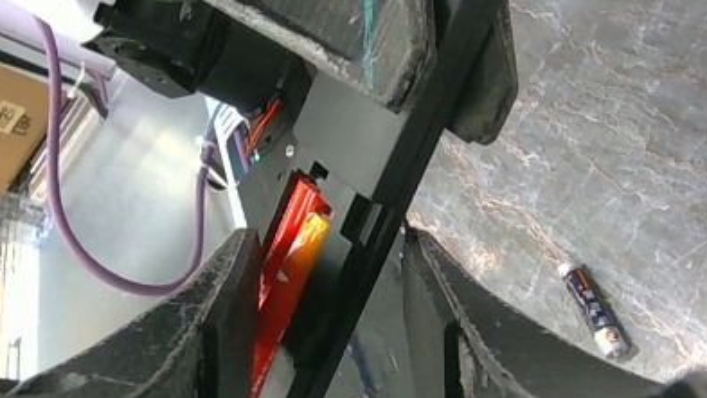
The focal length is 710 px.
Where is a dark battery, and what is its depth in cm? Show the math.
Pixel: (608, 335)
Opposite edges: (565, 263), (621, 357)
Apparent size = √((621 − 565)² + (357 − 263)²) = 109 px
True size ≈ 4.4 cm
Depth = focal length × true size / apparent size = 710 × 4.4 / 109 = 28.7 cm
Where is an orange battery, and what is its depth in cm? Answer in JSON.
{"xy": [277, 308], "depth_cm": 14.1}
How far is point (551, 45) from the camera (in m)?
0.35
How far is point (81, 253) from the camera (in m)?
0.39
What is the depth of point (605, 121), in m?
0.31
